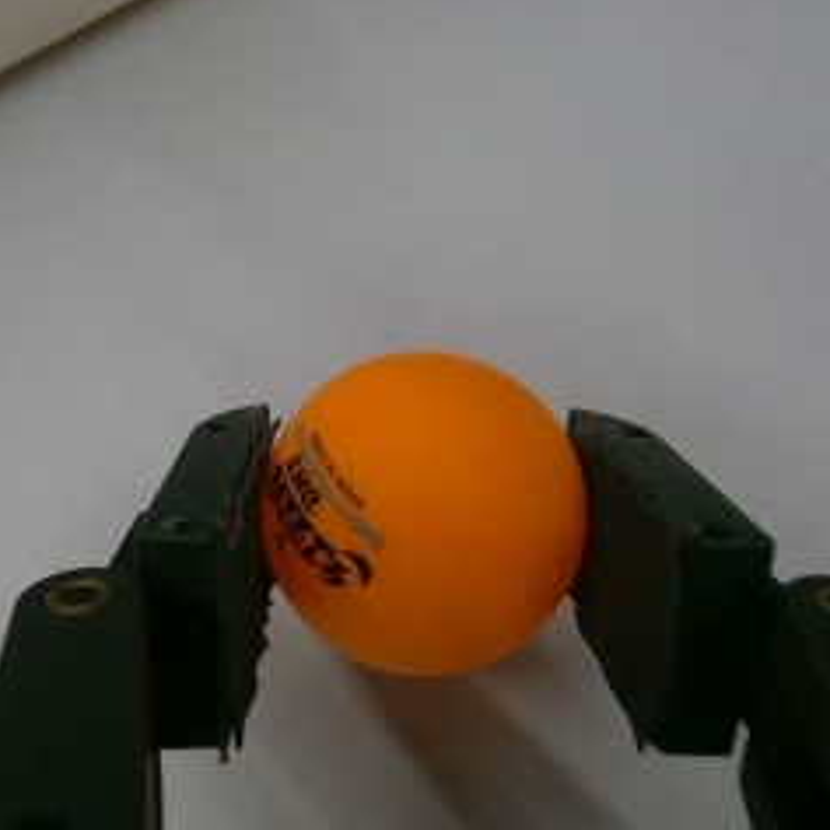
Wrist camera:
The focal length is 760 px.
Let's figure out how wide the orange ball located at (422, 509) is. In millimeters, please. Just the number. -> 31
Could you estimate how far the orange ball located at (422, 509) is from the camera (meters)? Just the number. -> 0.067
